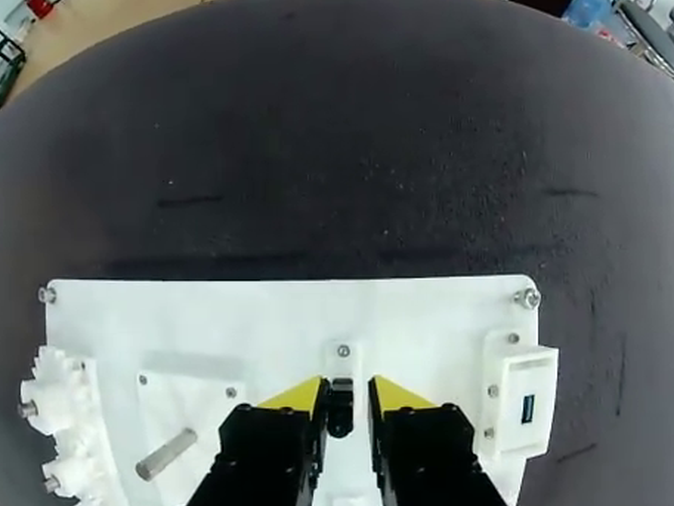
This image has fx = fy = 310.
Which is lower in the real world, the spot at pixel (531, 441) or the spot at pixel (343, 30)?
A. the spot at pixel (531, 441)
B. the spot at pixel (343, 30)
B
